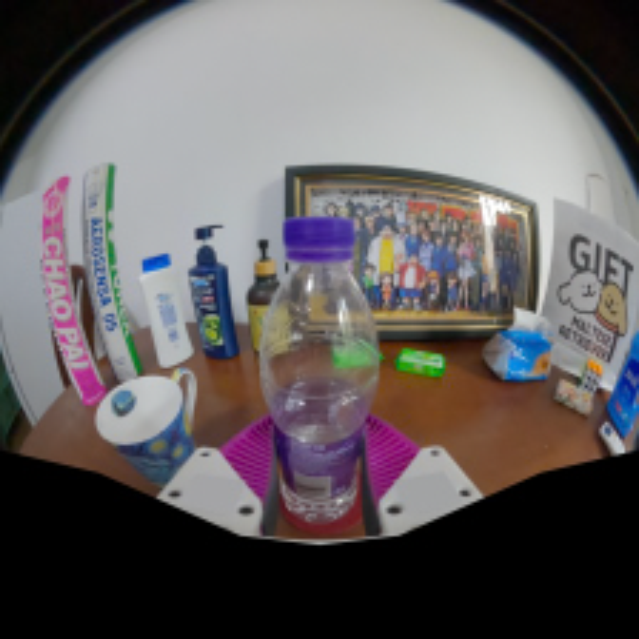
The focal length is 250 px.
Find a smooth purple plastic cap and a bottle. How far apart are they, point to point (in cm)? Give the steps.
Smooth purple plastic cap: pixel (320, 241), depth ≈ 8.7 cm
Bottle: pixel (320, 386), depth ≈ 9.0 cm
Gap across the image ≈ 5.3 cm
Depth gap = 9.0 - 8.7 = 0.3 cm
Straight-line distance = √(gap across the image² + depth gap²) = √(5.3² + 0.3²) = 5.3 cm
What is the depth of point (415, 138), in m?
0.422
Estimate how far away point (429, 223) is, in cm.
43.6
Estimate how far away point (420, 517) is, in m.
0.053
